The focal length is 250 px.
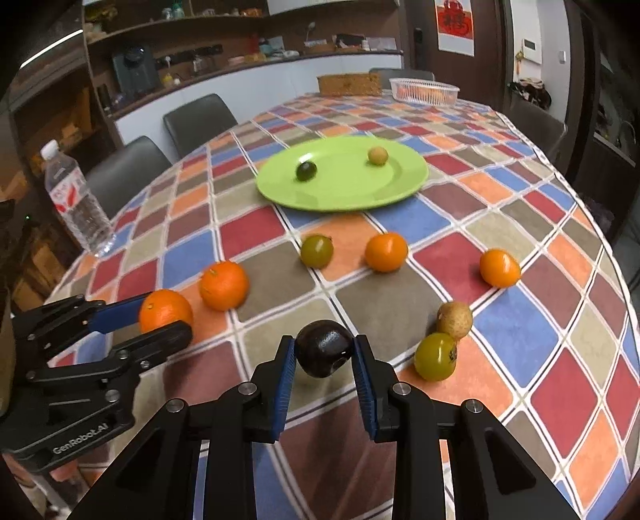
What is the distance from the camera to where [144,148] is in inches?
25.71

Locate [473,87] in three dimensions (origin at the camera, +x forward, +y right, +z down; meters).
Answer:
(1.430, 1.351, -1.702)

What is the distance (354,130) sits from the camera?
0.441m

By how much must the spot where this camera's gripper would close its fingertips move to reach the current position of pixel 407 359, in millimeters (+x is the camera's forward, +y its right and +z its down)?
(16, 52, 17)

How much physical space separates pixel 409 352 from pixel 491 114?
3.134 feet

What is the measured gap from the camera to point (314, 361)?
0.108 m

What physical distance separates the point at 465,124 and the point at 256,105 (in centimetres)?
136.3

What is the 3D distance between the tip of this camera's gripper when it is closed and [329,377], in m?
0.031

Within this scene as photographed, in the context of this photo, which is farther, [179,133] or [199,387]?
[179,133]

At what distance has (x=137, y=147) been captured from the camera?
63.1 cm

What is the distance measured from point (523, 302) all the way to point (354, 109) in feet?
2.202

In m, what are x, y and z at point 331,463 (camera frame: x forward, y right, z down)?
(0.109, 0.004, 0.105)

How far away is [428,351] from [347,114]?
629mm

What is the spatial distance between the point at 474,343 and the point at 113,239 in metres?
0.508

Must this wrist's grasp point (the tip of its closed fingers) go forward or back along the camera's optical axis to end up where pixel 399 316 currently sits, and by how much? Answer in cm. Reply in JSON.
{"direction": "forward", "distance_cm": 3.7}

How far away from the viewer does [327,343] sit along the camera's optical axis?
0.108 m

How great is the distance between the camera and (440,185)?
272 mm

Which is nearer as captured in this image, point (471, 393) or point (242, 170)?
point (471, 393)

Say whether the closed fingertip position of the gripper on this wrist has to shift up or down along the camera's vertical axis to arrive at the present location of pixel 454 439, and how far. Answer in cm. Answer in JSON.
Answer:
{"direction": "down", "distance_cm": 1.7}

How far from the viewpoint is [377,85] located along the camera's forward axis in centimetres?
72.5

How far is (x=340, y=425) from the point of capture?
12.4cm

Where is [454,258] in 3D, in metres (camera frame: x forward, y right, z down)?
(0.194, 0.114, -0.015)

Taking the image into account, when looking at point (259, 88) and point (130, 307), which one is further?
point (259, 88)

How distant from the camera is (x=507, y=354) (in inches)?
5.18

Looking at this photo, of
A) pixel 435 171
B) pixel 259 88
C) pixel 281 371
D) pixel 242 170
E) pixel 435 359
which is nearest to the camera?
pixel 281 371

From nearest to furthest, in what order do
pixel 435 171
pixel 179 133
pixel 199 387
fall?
pixel 199 387, pixel 435 171, pixel 179 133

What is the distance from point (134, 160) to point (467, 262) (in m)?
1.020
